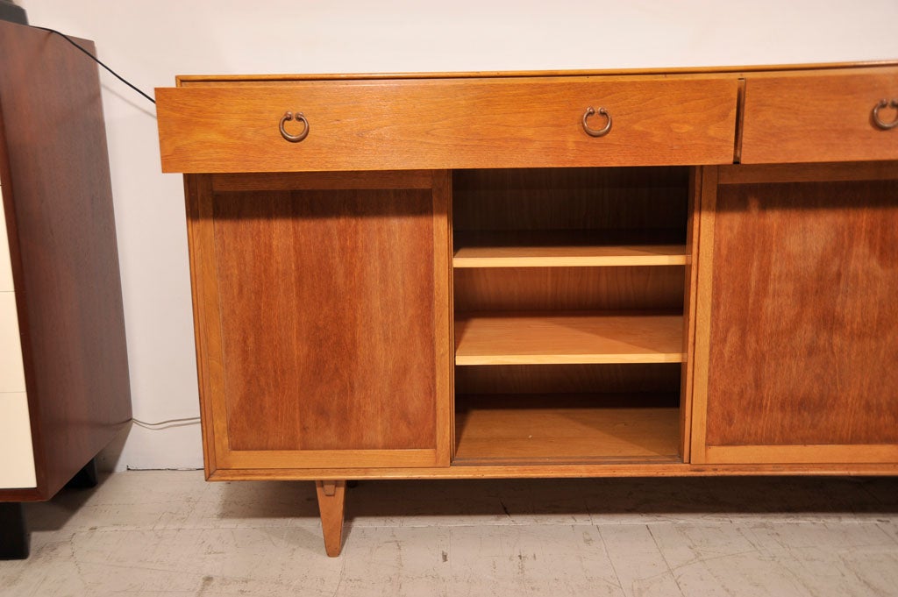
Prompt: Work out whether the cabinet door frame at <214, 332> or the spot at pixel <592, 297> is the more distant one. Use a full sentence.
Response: Looking at the cabinet door frame at <214, 332> and the spot at pixel <592, 297>, the one further back is the spot at pixel <592, 297>.

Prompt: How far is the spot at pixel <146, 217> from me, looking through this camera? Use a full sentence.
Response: In this image, the depth of the spot at pixel <146, 217> is roughly 201.9 cm.

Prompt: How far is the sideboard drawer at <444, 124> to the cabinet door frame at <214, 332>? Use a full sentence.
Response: The straight-line distance between the sideboard drawer at <444, 124> and the cabinet door frame at <214, 332> is 52.9 cm.

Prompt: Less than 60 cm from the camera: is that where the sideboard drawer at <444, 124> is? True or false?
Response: false

